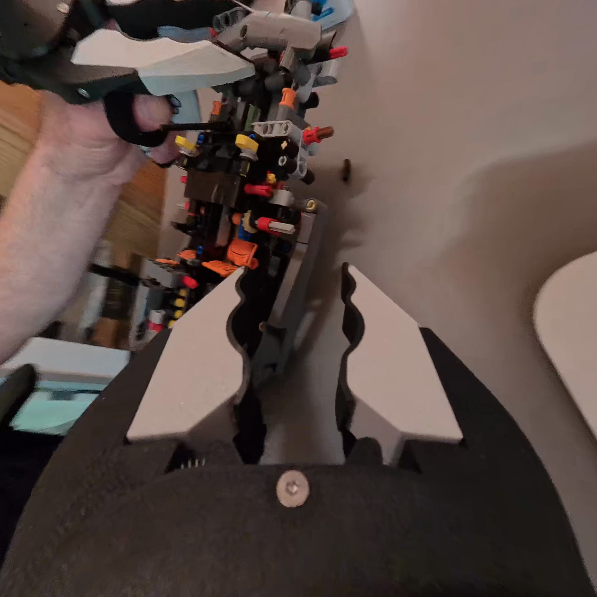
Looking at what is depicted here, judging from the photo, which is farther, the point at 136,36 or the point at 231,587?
the point at 136,36

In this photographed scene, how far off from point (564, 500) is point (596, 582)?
22mm

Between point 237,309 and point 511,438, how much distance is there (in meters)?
0.083

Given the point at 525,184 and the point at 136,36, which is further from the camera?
the point at 136,36

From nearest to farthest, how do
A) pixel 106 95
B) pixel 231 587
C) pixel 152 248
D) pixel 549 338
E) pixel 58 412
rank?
pixel 231 587, pixel 549 338, pixel 106 95, pixel 152 248, pixel 58 412

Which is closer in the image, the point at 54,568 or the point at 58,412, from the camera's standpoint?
the point at 54,568

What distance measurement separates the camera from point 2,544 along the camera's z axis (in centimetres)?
24.5

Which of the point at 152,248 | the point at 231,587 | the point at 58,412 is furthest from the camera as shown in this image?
the point at 58,412

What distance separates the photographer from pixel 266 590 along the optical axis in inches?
1.55

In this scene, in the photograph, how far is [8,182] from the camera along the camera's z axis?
0.447 meters

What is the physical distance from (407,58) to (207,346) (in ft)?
0.840

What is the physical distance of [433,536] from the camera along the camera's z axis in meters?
0.045

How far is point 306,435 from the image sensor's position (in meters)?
0.166

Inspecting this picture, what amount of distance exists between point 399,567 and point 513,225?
0.500 feet

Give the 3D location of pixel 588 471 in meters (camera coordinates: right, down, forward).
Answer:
(0.103, 0.061, 0.102)

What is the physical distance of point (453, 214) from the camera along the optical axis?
15.6cm

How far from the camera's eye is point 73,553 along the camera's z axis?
4.2 cm

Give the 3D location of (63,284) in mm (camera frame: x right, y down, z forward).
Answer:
(-264, -16, 312)

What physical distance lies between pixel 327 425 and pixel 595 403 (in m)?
0.113

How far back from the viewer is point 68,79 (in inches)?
6.12

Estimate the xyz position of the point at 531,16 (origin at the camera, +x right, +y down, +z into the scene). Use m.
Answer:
(0.138, -0.167, 0.164)

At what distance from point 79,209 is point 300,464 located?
11.50 inches

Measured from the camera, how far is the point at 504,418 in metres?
0.066
